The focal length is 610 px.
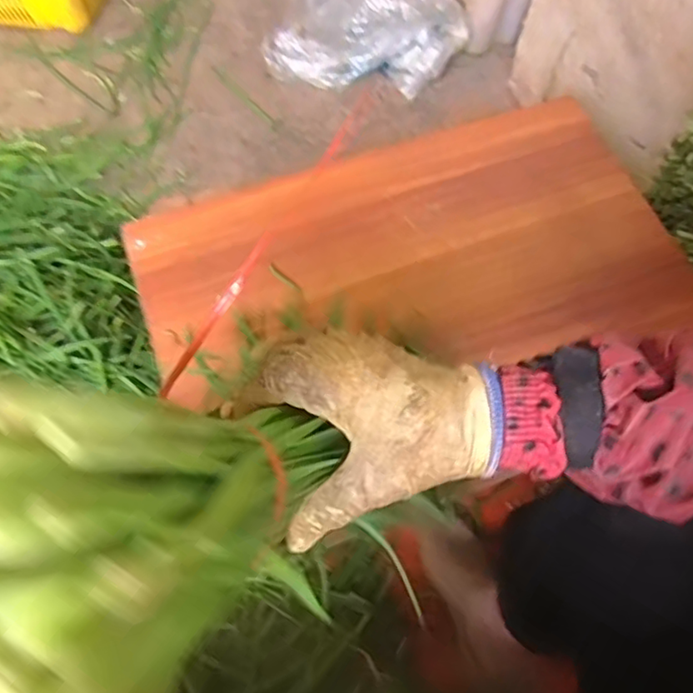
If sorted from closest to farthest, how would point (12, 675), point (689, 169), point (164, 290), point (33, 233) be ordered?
point (12, 675) < point (164, 290) < point (689, 169) < point (33, 233)

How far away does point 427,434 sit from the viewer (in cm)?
29.3

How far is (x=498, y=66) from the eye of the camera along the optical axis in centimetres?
122.3

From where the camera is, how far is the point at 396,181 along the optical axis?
2.245 feet

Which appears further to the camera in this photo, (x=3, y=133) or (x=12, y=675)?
(x=3, y=133)

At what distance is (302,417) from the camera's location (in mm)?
298

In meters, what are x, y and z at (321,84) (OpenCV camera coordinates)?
(-0.049, -0.501, 1.166)

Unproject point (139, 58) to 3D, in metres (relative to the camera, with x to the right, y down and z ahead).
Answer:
(-0.414, -0.575, 1.217)

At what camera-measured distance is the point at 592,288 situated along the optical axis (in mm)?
643

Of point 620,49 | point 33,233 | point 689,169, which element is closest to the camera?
point 689,169

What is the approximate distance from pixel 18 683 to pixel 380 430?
0.599ft

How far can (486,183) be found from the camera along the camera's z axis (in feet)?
2.270

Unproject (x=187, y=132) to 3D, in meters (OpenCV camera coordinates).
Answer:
(-0.297, -0.402, 1.142)

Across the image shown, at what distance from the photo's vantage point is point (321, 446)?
0.969 ft

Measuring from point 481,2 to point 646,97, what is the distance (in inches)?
17.09

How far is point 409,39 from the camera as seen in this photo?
1.084m

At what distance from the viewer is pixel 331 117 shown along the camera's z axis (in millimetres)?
1135

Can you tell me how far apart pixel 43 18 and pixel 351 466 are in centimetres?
133.2

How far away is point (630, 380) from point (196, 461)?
0.219m

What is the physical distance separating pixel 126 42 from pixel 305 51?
38.7 centimetres

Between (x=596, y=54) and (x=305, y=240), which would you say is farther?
(x=596, y=54)

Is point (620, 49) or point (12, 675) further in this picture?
point (620, 49)

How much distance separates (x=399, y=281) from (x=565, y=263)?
7.19 inches
